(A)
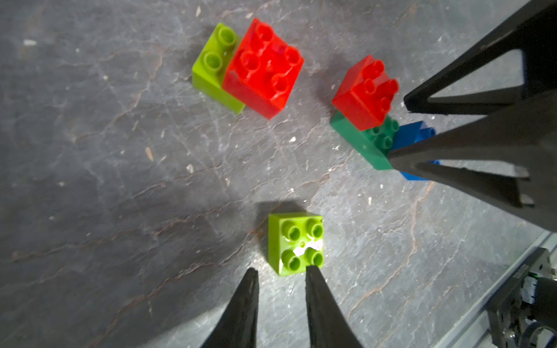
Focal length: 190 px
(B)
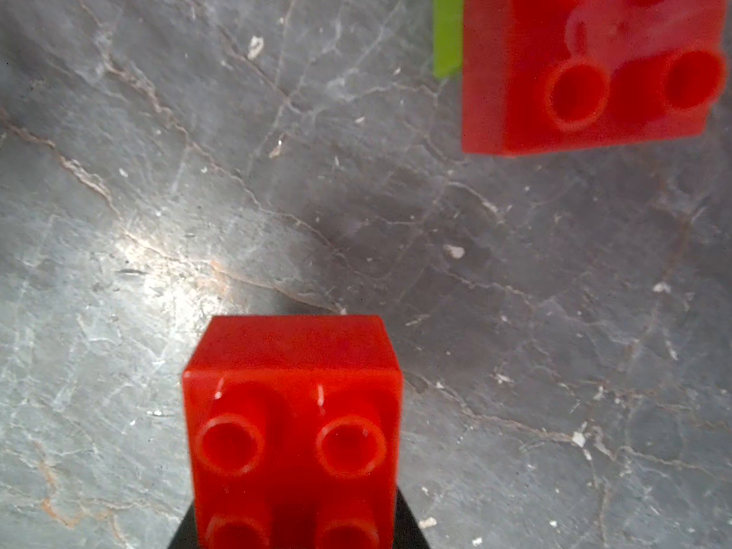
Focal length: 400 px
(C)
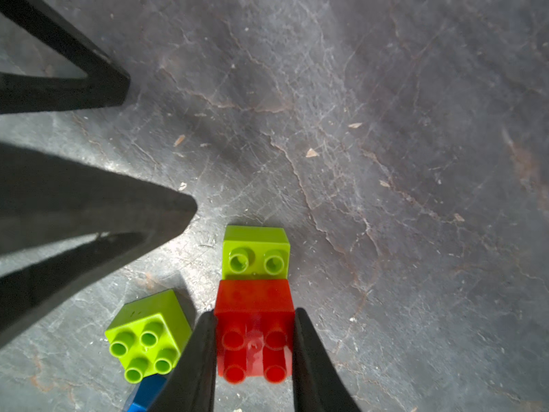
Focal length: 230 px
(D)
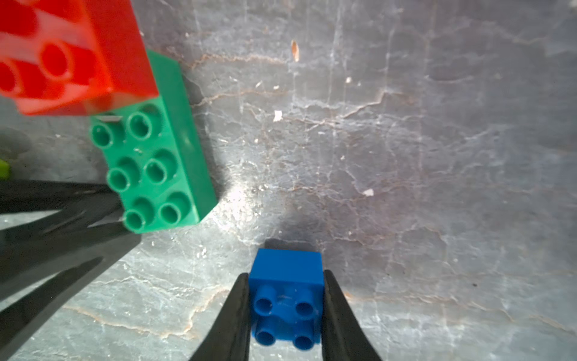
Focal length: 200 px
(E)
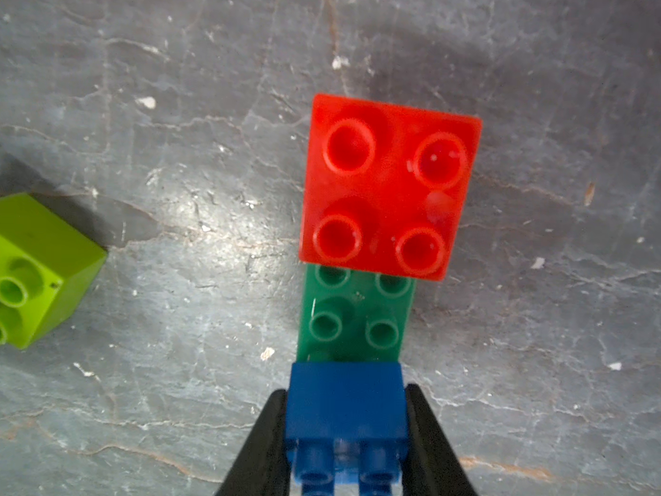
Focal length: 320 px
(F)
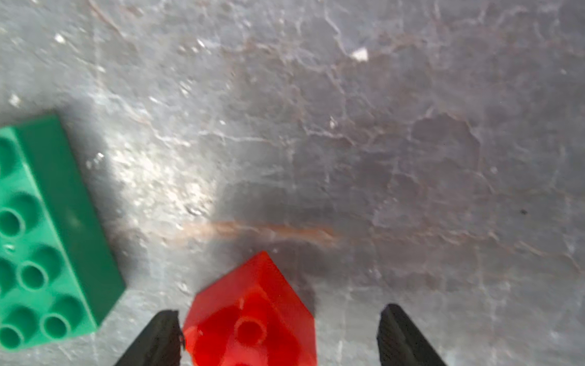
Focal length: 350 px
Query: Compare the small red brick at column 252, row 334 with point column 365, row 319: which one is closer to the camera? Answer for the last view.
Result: small red brick at column 252, row 334
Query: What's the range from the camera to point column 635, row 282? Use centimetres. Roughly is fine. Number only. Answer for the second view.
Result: 13
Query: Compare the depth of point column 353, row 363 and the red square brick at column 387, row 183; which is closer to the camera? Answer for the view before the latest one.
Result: red square brick at column 387, row 183
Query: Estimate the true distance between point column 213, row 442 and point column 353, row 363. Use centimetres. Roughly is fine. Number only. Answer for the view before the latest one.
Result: 9
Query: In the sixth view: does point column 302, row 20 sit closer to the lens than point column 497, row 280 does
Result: yes
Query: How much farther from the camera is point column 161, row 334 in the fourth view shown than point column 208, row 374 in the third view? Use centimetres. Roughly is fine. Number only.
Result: 5
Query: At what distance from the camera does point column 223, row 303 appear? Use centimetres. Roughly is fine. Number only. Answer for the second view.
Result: 11
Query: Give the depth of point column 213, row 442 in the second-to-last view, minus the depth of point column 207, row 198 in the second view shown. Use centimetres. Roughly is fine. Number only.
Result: 4
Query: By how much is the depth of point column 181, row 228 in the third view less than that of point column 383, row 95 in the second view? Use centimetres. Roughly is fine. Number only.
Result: 3
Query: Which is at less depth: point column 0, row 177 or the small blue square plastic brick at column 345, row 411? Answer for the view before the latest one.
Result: small blue square plastic brick at column 345, row 411
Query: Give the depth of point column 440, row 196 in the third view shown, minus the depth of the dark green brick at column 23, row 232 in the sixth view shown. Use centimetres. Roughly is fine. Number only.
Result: 4
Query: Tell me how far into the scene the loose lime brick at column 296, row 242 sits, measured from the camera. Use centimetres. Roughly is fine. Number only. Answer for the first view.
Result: 12
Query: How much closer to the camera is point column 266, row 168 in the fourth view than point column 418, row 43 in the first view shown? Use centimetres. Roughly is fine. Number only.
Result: 12
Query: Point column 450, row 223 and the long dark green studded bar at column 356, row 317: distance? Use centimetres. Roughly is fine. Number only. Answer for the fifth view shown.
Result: 4
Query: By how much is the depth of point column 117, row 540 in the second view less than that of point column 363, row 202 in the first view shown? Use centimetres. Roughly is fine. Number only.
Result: 4
